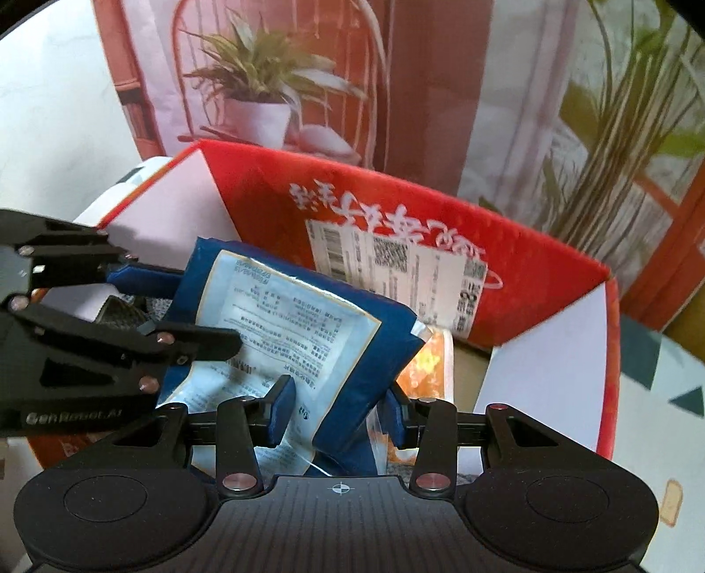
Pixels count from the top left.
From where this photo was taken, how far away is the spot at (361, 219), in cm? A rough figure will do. around 21 centimetres
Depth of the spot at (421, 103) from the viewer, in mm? around 338 millimetres
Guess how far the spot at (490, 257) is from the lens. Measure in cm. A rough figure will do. around 18 centimetres
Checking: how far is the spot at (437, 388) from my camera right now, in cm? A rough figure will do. around 22 centimetres
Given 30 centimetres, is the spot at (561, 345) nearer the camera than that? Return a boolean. true
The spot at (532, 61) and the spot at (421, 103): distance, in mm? around 150 millimetres
